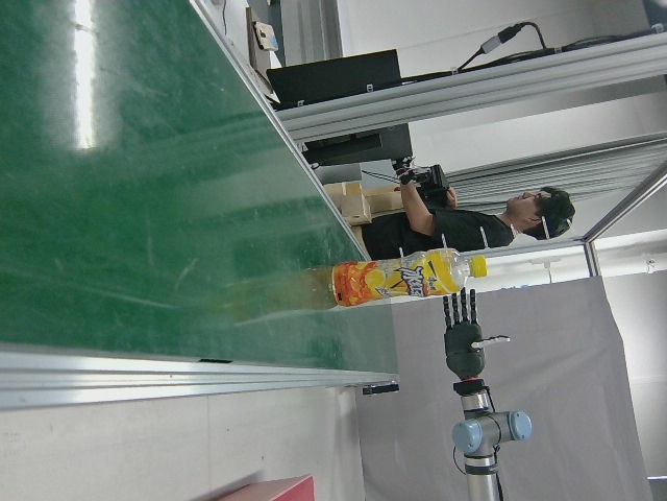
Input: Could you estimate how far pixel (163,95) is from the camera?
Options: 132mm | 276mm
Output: 276mm
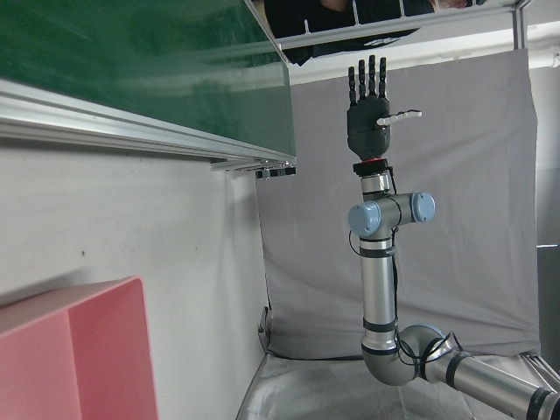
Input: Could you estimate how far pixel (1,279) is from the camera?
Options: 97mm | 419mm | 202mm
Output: 419mm
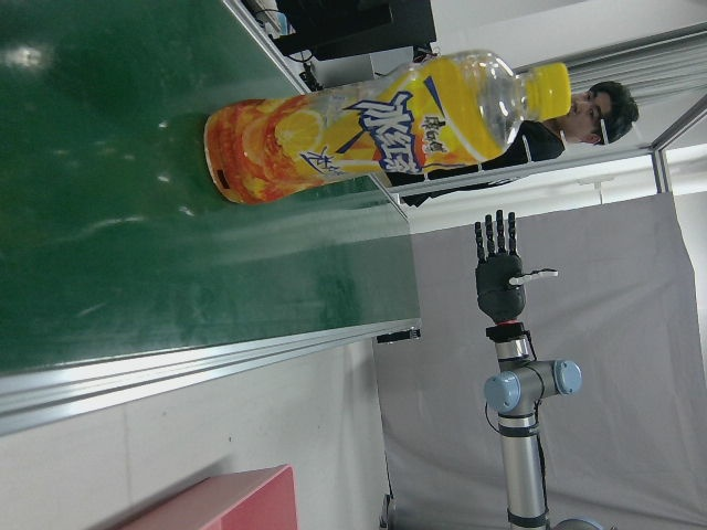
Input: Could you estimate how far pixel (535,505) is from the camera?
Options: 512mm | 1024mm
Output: 1024mm
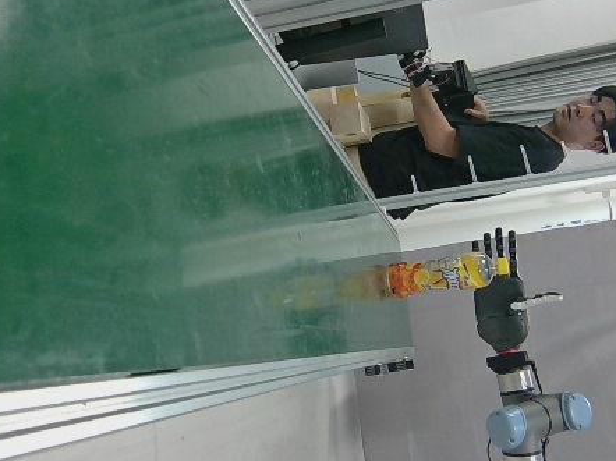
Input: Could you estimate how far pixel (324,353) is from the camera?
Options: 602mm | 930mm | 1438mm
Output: 602mm
